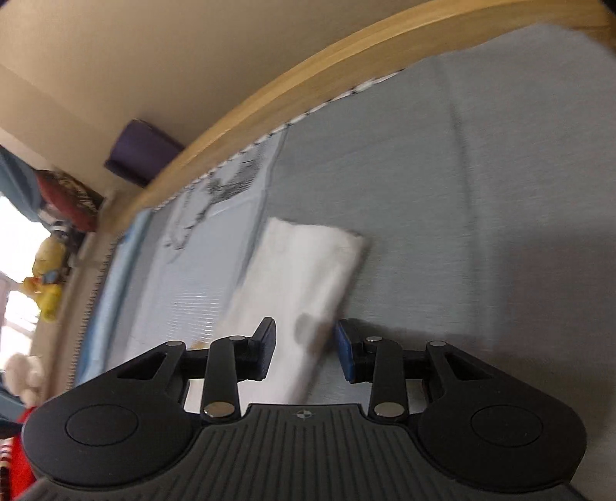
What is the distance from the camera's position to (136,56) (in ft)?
2.244

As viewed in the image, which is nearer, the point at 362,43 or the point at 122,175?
the point at 362,43

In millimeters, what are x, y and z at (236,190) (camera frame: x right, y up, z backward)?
(-93, 93, -387)

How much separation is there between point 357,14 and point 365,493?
767mm

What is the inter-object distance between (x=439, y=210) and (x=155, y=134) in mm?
1166

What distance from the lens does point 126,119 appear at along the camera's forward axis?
0.921m

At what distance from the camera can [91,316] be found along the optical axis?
0.881m

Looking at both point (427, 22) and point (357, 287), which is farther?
point (427, 22)

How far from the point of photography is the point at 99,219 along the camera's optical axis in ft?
3.517

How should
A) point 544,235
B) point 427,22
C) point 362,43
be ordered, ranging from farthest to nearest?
point 362,43 → point 427,22 → point 544,235

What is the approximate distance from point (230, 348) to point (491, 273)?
13.2cm

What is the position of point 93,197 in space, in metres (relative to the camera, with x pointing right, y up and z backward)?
(-0.963, 0.277, -1.052)

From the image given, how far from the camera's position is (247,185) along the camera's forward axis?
37.2 cm

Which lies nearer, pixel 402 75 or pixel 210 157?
pixel 402 75

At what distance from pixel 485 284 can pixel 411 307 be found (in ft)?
0.146

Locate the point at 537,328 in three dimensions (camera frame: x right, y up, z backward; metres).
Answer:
(0.111, -0.034, -0.102)

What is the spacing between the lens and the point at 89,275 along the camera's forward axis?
1032mm

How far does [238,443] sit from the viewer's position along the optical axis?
0.047 meters

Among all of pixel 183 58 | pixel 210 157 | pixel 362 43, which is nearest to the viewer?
pixel 362 43

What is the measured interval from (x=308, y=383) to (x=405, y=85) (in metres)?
0.290

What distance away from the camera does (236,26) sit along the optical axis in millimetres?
595

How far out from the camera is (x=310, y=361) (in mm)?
181

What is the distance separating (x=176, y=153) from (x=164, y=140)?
0.262ft
